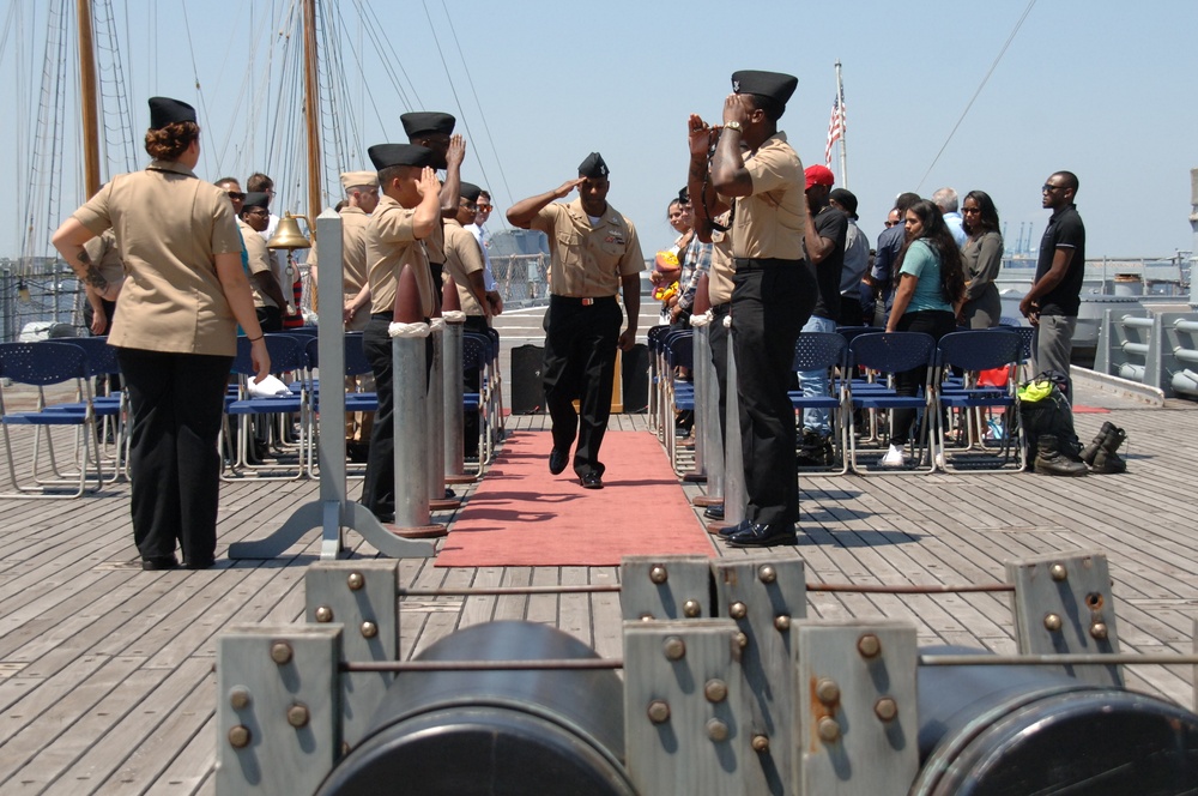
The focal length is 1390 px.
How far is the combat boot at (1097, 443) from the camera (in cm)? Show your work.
Edge pixels: (1112, 423), (1085, 461)
Real size ≈ 35.0 cm
Apparent size = √((1112 − 1085)² + (461 − 423)²) = 47 px
Depth = focal length × real size ÷ apparent size = 1390 × 35.0 ÷ 47 = 1035.1 cm
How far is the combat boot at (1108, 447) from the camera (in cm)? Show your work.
Edge pixels: (1106, 421), (1106, 474)
Real size ≈ 39.2 cm
Apparent size = 474 − 421 = 53 px
Depth = focal length × real size ÷ apparent size = 1390 × 39.2 ÷ 53 = 1028.1 cm
